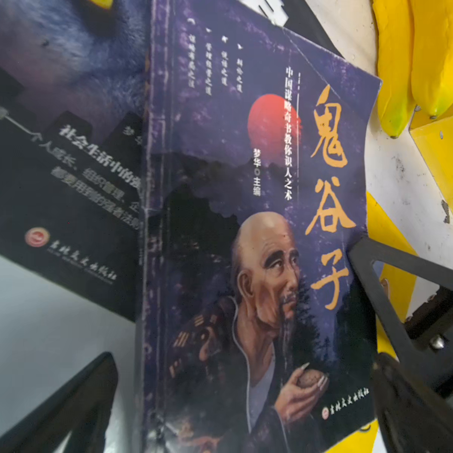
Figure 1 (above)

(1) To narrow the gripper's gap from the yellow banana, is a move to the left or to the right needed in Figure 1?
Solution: right
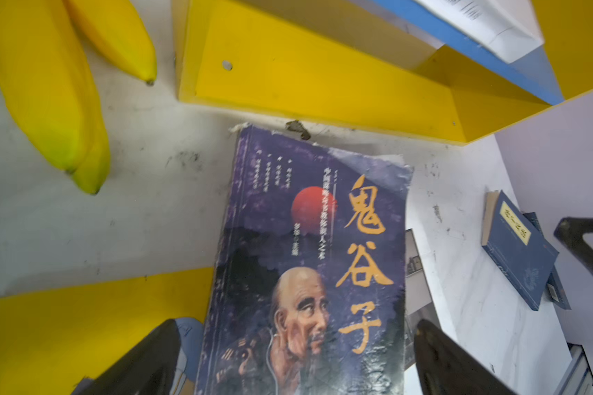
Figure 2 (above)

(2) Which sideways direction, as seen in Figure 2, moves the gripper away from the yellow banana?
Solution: right
